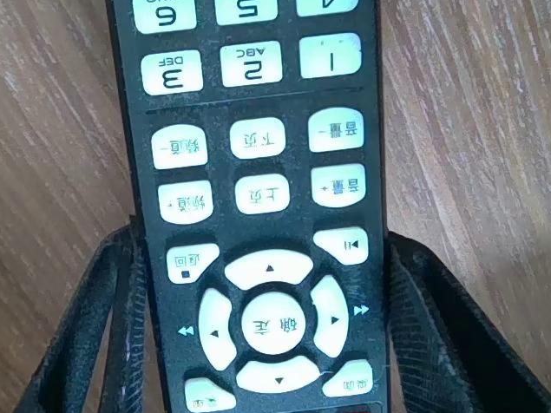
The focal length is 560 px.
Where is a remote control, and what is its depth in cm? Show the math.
Location: (241, 17)
Endpoints: (147, 258), (382, 249)
Apparent size = √((382 − 147)² + (258 − 249)²) = 235 px
True size ≈ 4.5 cm
Depth = focal length × true size ÷ apparent size = 560 × 4.5 ÷ 235 = 10.7 cm
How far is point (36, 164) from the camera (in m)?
0.140
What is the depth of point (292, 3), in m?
0.097
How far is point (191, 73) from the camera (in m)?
0.100
